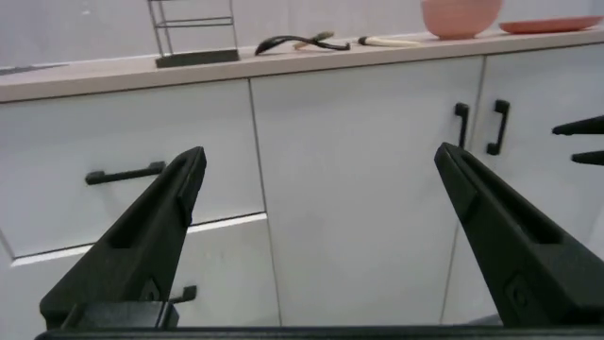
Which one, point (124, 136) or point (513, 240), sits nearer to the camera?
point (513, 240)

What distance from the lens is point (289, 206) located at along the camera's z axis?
53.3cm

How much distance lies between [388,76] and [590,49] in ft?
1.386

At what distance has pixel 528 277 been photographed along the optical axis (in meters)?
0.081

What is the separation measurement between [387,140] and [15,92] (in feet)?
1.730

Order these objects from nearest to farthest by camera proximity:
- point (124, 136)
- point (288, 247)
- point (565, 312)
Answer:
point (565, 312) → point (124, 136) → point (288, 247)

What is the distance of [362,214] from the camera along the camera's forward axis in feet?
1.907

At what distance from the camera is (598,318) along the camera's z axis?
0.223 feet

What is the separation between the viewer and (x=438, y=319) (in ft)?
2.489

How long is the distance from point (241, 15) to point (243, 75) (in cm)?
61.5

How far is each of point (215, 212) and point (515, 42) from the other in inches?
22.77

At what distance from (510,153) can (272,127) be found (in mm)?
497

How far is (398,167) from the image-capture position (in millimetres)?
566

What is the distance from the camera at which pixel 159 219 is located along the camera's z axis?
93mm

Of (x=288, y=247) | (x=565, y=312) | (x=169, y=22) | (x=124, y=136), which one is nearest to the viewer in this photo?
(x=565, y=312)

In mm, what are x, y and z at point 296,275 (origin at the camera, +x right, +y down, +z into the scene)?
(-5, 192, 589)

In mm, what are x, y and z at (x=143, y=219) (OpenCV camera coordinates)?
(-48, 14, 95)

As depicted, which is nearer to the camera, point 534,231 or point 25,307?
point 534,231

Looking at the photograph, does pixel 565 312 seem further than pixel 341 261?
No

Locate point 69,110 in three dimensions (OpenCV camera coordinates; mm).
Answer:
(-301, -84, 404)

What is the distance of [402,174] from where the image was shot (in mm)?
574

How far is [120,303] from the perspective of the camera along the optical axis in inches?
2.69

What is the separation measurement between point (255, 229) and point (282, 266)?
0.348ft
